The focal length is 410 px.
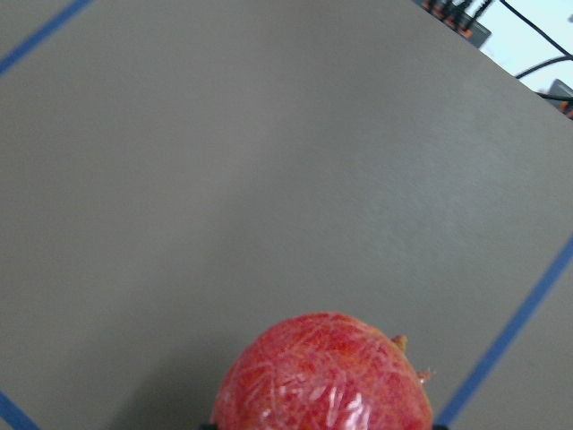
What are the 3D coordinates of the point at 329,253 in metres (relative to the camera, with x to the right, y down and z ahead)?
(0.029, 0.027, 0.282)

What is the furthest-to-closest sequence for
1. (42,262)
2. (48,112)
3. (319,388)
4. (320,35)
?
1. (320,35)
2. (48,112)
3. (42,262)
4. (319,388)

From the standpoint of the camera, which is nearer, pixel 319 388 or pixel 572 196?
pixel 319 388

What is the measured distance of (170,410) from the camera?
0.25 metres

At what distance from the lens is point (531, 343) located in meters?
0.28

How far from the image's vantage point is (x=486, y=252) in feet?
0.95

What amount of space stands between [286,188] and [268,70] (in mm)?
91

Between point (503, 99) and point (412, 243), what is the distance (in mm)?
137

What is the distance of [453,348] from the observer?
10.83 inches

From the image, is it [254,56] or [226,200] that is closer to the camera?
[226,200]

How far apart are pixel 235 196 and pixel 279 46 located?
0.12 m

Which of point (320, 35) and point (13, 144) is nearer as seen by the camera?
point (13, 144)

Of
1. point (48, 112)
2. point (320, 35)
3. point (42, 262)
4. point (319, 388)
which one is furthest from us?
point (320, 35)

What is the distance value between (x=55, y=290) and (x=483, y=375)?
284 mm

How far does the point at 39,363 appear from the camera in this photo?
253 millimetres

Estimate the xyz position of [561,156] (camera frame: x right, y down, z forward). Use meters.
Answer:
(0.208, -0.043, 0.310)

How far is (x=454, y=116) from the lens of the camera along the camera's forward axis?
310 millimetres

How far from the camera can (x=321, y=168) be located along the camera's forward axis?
0.29 metres

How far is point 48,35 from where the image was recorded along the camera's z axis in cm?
29.8

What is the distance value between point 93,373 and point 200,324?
70 millimetres

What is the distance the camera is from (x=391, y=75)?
313mm

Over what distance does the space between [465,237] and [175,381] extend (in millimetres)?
217

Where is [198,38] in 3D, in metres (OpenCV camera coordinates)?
(-0.066, -0.130, 0.307)
